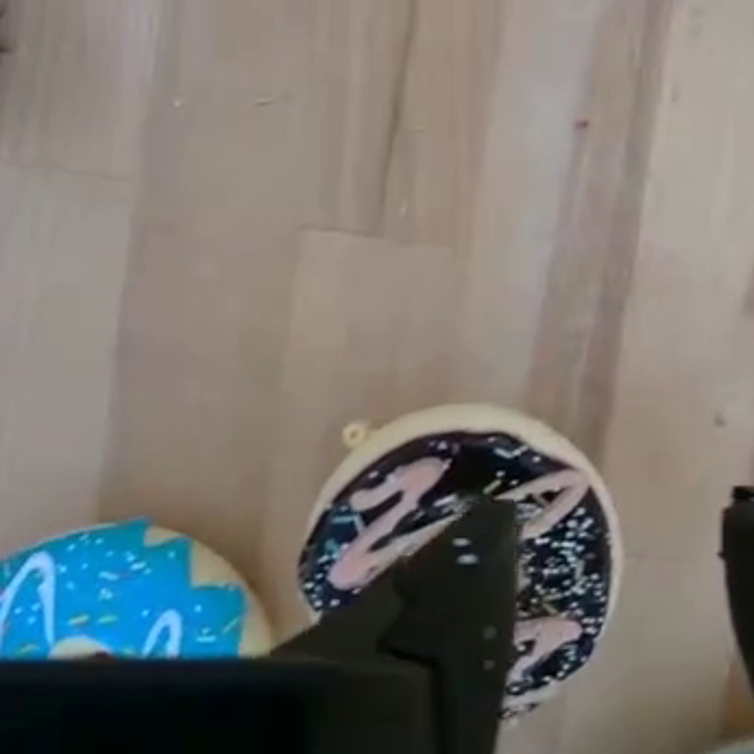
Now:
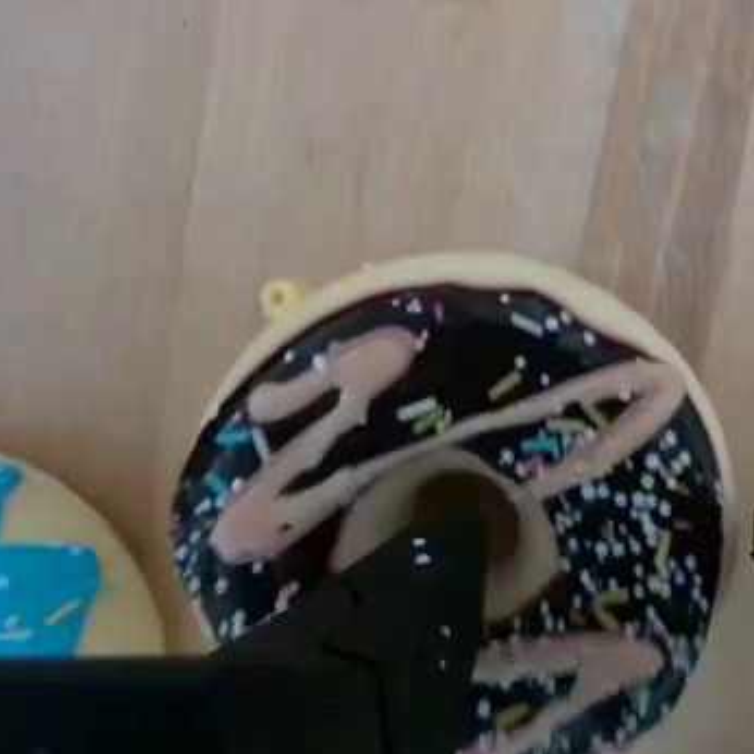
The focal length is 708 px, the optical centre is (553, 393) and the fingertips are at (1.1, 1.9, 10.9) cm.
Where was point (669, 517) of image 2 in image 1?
[582, 552]
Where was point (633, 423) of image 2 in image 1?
[561, 503]
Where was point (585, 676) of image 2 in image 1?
[540, 641]
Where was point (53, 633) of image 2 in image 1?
[226, 637]
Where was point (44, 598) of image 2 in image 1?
[221, 616]
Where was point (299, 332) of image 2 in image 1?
[376, 460]
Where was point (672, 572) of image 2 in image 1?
[585, 582]
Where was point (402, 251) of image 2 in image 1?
[423, 402]
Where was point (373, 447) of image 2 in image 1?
[421, 522]
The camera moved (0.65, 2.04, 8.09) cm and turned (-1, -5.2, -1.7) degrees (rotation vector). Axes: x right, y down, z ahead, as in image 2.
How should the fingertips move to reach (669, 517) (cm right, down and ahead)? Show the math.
Match in image 1: (582, 552)
Lens distortion: small
With the camera's turn undone = (582, 552) rotated by (1, 5.2, 1.7) degrees = (642, 542)
Shift in x = 642 - 669 = -27 px
Pixels from centre = 642 - 553 = 89 px
Depth = (focal length × move right - pixels from centre × move ahead) / shift = (708 × 0.65 - 89 × 8.09) / (-27) = (460.2 - 720.01) / (-27) = -259.81 / (-27) = 9.6 cm
Right of the camera = (x - centre x) × depth / focal length = (669 - 553) × 9.6 / 708 = 1.6 cm
Down from the camera = (y - centre y) × depth / focal length = (517 - 393) × 9.6 / 708 = 1.7 cm
Offset = (right, down, depth) - fingertips = (1.6, 1.7, 9.6) - (1.1, 1.9, 10.9) = (0.5, -0.2, -1.3) cm
Would the fingertips close on that exact spot? yes
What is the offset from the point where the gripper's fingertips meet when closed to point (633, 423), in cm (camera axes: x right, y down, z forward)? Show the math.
Match in image 1: (561, 503)
Lens distortion: small
With the camera's turn undone = (561, 503) rotated by (1, 5.2, 1.7) degrees = (622, 492)
Shift in y = 492 - 423 = 69 px
Pixels from centre = 492 - 393 = 99 px
Depth = (focal length × move down - pixels from centre × move ahead) / shift = (708 × 2.04 - 99 × 8.09) / 69 = (1444.32 - 800.91) / 69 = 643.41 / 69 = 9.3 cm
Right of the camera = (x - centre x) × depth / focal length = (633 - 553) × 9.3 / 708 = 1.1 cm
Down from the camera = (y - centre y) × depth / focal length = (423 - 393) × 9.3 / 708 = 0.4 cm
Offset = (right, down, depth) - fingertips = (1.1, 0.4, 9.3) - (1.1, 1.9, 10.9) = (0.0, -1.5, -1.6) cm
Would the fingertips close on that exact spot? no
